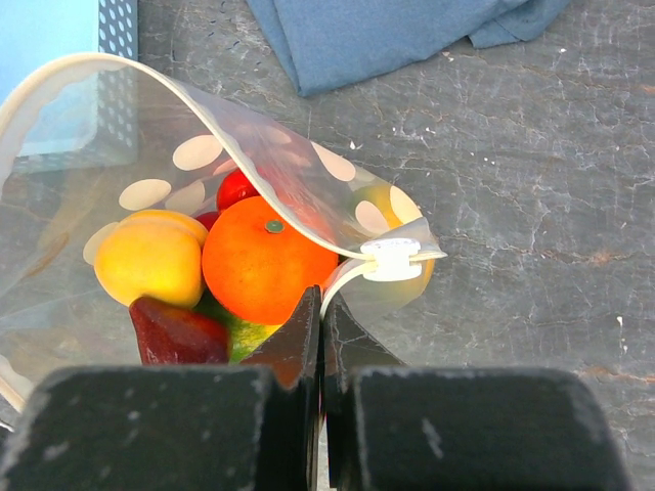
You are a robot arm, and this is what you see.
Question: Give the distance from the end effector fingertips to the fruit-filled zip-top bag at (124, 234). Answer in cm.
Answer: 12.3

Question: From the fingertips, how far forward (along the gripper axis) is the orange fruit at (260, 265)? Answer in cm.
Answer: 4.0

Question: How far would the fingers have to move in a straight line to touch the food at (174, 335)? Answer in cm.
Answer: 9.3

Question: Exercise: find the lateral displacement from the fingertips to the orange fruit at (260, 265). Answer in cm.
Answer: left by 3.2

